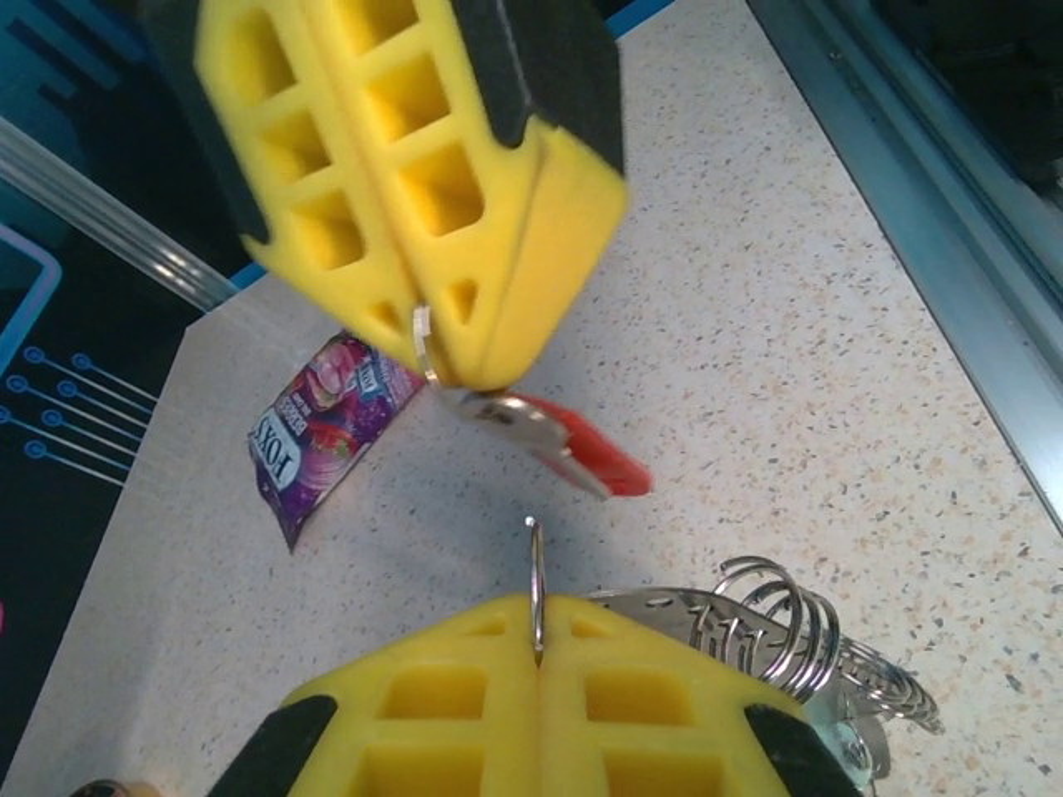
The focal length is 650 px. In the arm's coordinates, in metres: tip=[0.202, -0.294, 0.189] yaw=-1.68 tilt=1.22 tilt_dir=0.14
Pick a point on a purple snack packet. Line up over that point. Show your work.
Purple snack packet: at (344, 397)
Spot straight below the gripper: (846, 786)
Gap right in the image ≈ -0.256 m
Gap up in the image ≈ 0.243 m
Image right, in the arm's axes = (cos(yaw), sin(yaw)) = (cos(-1.68), sin(-1.68)) = (-0.109, -0.994)
Image up, in the arm's axes = (-sin(yaw), cos(yaw)) = (0.994, -0.109)
Move = gap right × image right + gap up × image up = -0.256 × (-0.109, -0.994) + 0.243 × (0.994, -0.109) = (0.269, 0.228) m
Target = tip + move = (0.202, -0.294) + (0.269, 0.228) = (0.471, -0.066) m
Length of the move = √(0.269² + 0.228²) = 0.353 m
Lined up before moving (within 0.02 m)? 0.353 ≥ 0.02, so no
